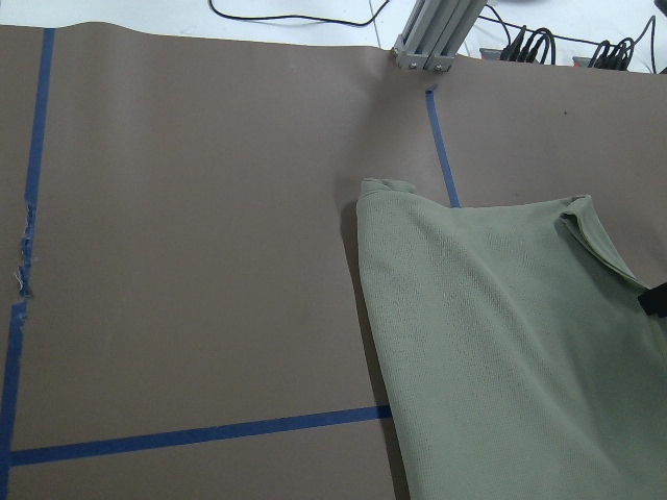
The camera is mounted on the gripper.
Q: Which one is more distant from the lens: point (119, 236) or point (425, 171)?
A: Point (425, 171).
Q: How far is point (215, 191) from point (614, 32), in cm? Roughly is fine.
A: Approximately 80 cm.
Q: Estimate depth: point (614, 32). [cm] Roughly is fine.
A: Approximately 86 cm.
